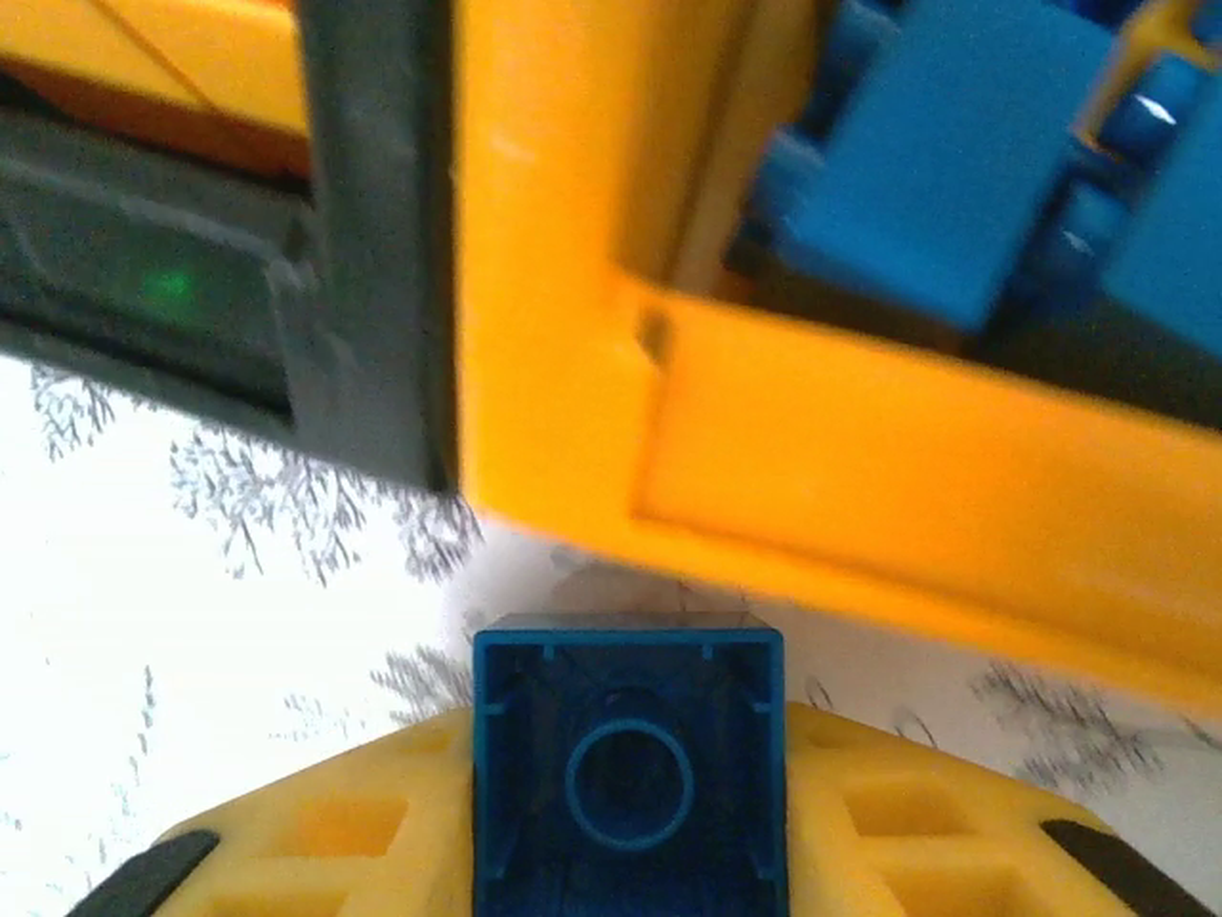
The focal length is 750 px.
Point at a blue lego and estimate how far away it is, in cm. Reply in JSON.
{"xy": [629, 747], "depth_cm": 8.3}
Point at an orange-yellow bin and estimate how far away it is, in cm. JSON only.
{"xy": [860, 480], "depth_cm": 5.8}
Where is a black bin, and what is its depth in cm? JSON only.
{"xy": [373, 230], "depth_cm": 5.0}
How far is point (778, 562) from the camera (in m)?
0.064
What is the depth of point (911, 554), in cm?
6.1
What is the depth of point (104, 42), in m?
0.071
